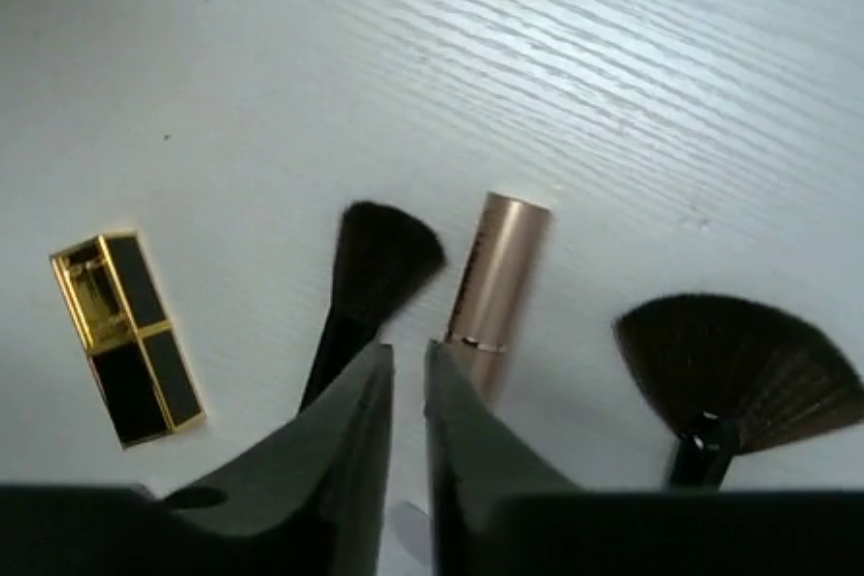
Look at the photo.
Find the true width of the brush at pixel (743,377). Report lengths in cm.
Answer: 5.7
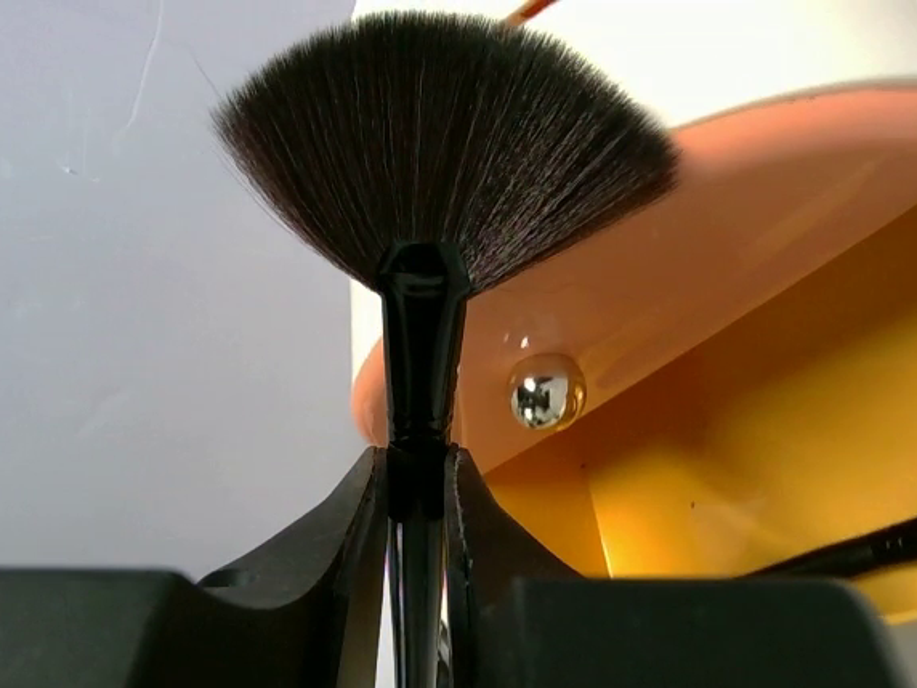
Find the true width of the small metal ball knob. Report lengths in cm.
Answer: 2.1
